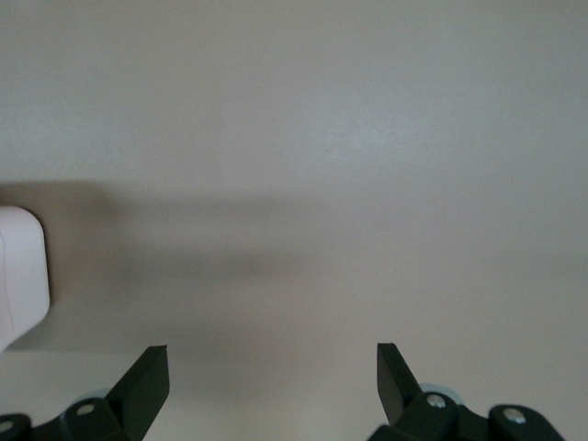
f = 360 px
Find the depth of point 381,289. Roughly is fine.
56 cm
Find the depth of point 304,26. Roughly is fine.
50 cm
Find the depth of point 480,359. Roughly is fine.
57 cm
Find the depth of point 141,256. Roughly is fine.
56 cm
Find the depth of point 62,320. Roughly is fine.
58 cm
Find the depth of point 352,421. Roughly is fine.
60 cm
